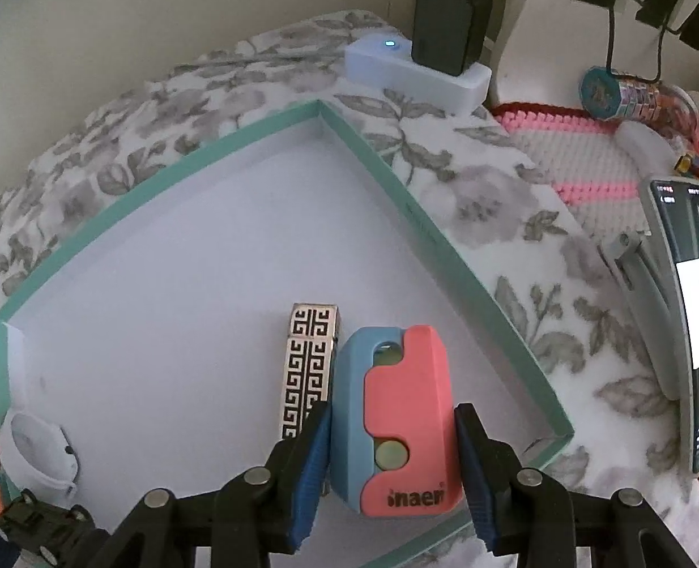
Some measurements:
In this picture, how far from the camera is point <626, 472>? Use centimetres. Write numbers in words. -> Eleven centimetres
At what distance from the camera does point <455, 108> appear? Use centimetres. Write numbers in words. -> Twenty-three centimetres
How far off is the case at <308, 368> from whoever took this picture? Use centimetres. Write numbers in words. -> Fourteen centimetres
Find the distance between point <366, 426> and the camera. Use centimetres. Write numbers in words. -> Ten centimetres
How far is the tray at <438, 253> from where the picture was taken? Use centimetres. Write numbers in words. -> Sixteen centimetres
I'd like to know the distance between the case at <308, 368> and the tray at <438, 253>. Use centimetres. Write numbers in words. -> Eight centimetres
